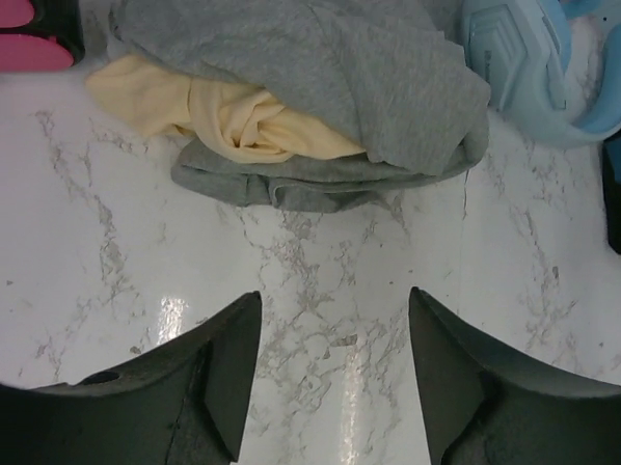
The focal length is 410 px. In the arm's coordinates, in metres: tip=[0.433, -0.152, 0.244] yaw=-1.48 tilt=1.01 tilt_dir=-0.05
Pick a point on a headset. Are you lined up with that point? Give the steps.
Headset: at (517, 40)
Where the gripper would land, going straight down: (282, 298)
Offset right in the picture ≈ 0.186 m
Offset up in the picture ≈ 0.216 m
Picture right, in the arm's axes = (cos(yaw), sin(yaw)) = (cos(-1.48), sin(-1.48)) = (0.091, -0.996)
Picture up, in the arm's axes = (-sin(yaw), cos(yaw)) = (0.996, 0.091)
Move = offset right · picture right + offset up · picture up = 0.186 · (0.091, -0.996) + 0.216 · (0.996, 0.091) = (0.232, -0.166) m
Target = tip + move = (0.433, -0.152) + (0.232, -0.166) = (0.665, -0.318) m
Length of the move = √(0.232² + (-0.166)²) = 0.285 m
Lined up (within 0.02 m)? 0.285 ≥ 0.02, so no
